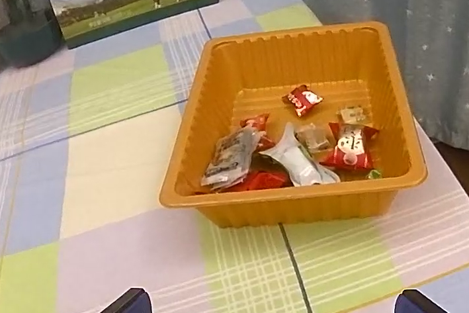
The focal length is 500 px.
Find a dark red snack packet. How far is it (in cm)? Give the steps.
Position in the image: (349, 153)
Edge pixels: (346, 169), (352, 124)
Apparent size = sqrt((352 - 346)^2 + (169 - 124)^2) = 45 px
True size: about 4.5 cm
Distance from the camera = focal length * true size / apparent size = 500 * 4.5 / 45 = 50.0 cm
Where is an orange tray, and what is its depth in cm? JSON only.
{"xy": [243, 78], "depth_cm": 59.1}
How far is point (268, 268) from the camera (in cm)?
41.1
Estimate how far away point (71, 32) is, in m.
0.759
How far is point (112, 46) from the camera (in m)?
0.750
